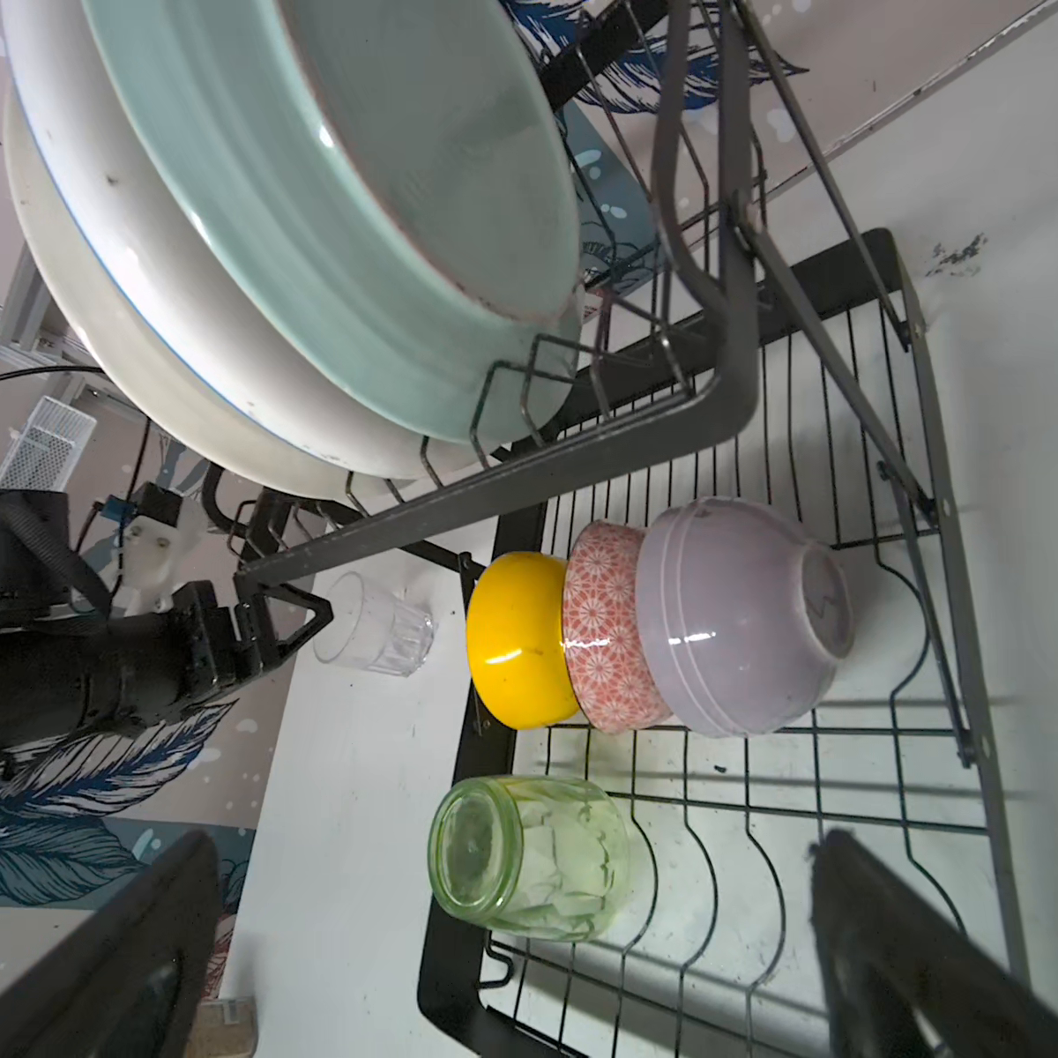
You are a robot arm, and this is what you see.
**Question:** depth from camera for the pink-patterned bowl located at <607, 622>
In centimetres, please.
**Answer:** Approximately 29.8 centimetres.

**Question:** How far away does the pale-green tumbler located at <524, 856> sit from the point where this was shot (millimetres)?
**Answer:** It's about 294 millimetres away.

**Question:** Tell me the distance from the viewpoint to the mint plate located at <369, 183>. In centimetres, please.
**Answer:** Somewhere near 14.6 centimetres.

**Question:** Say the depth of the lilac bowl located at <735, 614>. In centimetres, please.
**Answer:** The depth is 25.5 centimetres.

